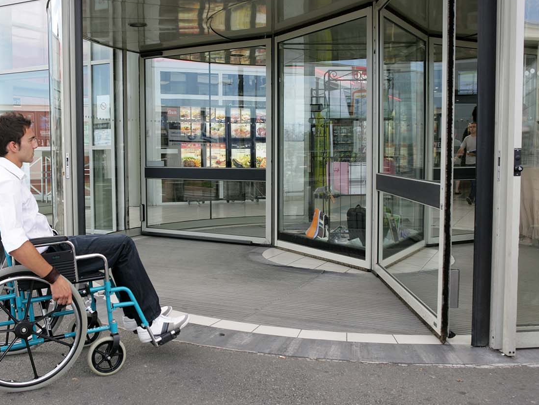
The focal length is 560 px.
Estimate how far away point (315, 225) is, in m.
6.758
